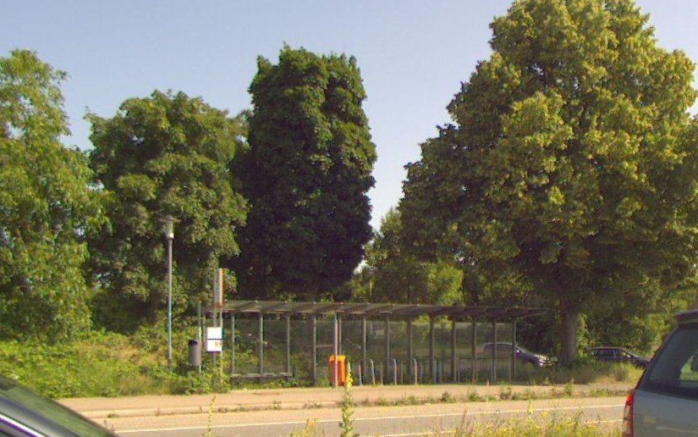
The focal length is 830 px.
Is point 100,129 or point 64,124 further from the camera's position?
point 100,129

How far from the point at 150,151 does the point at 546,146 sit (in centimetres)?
1421

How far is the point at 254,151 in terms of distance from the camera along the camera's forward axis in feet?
110

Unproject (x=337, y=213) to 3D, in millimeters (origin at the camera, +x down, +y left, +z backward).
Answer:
(-136, 442, -33588)

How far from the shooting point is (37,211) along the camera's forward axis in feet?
87.0

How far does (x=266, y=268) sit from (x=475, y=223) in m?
9.80

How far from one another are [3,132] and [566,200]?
18.1m

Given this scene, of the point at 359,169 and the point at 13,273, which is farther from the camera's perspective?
the point at 359,169

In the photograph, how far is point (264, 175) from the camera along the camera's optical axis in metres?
34.4

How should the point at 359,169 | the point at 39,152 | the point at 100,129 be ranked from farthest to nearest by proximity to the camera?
the point at 359,169 > the point at 100,129 > the point at 39,152

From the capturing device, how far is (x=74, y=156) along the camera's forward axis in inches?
1001

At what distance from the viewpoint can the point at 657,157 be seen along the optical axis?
91.5 ft

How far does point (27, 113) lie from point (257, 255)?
57.6 feet

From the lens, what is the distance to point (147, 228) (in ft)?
98.3

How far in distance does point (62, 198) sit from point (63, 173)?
3.80 feet

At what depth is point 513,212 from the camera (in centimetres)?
2933

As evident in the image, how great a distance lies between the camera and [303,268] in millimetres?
33725

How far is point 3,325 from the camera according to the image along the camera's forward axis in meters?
25.6

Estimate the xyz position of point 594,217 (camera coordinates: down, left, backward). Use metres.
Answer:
(-0.04, -8.81, -29.73)

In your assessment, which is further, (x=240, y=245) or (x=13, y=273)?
(x=240, y=245)

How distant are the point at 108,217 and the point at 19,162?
5.35 meters

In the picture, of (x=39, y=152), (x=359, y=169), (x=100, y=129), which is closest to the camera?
(x=39, y=152)

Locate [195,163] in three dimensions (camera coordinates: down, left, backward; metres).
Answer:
(-1.96, 5.76, -32.27)
